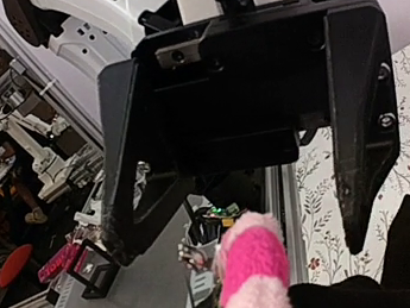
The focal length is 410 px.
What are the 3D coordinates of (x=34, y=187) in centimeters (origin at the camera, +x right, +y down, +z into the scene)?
(-152.0, 30.4, 338.9)

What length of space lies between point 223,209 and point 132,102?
1.335 ft

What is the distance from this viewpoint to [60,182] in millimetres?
1312

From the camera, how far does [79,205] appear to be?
4.270ft

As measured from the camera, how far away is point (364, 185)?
0.338ft

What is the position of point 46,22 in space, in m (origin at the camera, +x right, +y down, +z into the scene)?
(-0.177, -0.144, 0.411)

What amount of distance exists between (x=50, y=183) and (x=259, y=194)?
0.99m

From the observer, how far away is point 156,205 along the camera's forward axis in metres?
0.15

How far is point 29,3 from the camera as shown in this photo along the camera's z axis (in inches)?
15.07

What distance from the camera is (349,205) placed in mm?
96

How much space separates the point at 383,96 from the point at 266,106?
1.91 inches

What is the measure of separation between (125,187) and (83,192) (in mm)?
1245

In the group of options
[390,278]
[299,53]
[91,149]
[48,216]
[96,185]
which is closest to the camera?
[299,53]

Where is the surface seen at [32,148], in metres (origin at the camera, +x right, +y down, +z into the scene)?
(-0.594, -0.016, 1.315)

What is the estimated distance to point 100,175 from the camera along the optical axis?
3.736 ft

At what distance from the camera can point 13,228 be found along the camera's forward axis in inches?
134.28

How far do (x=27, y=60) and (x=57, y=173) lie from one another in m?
0.71

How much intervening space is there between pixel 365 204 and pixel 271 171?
477mm

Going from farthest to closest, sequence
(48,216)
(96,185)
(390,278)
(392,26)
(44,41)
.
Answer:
(48,216) > (96,185) > (392,26) > (44,41) > (390,278)

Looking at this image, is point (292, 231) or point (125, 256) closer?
point (125, 256)

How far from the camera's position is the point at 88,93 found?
0.74 metres

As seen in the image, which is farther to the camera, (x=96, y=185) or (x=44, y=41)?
(x=96, y=185)
